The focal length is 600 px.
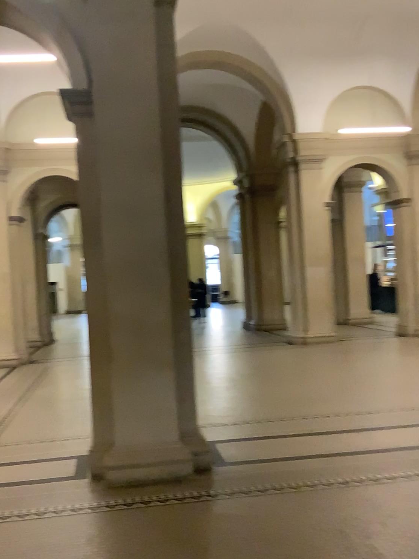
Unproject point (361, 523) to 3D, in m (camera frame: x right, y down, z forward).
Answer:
(0.93, 1.50, 3.73)

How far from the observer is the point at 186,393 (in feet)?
16.2

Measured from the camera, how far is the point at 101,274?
15.9 ft

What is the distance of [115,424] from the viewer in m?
4.83

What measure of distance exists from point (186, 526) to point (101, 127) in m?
3.06

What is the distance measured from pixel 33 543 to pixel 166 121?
3224mm

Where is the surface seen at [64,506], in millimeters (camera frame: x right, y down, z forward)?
(-1032, 1612, 4228)

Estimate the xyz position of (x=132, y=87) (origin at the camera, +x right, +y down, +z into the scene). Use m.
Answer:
(-0.63, -1.56, 4.86)

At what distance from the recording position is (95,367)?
16.1 ft

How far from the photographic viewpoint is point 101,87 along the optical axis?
15.9 feet

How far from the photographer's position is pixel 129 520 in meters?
3.94

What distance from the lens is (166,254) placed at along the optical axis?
483 centimetres

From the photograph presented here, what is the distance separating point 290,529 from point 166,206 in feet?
8.33

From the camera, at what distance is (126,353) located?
4.85 metres

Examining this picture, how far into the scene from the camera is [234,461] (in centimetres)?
498

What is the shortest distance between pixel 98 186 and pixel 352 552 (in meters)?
3.16
